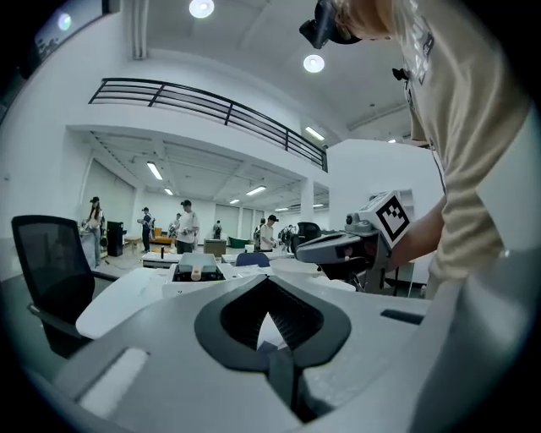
depth to point (292, 132) (feet) = 10.0
point (239, 107) camera range (feet) = 7.7
point (292, 132) / point (367, 141) distance (feet) = 6.6
range point (239, 107) to point (205, 270) (feet) = 10.6
distance camera to point (205, 270) (feet) = 1.6
nearest pick (point (313, 161), point (349, 128)) = point (313, 161)
point (275, 153) depth estimate (feet) = 8.2
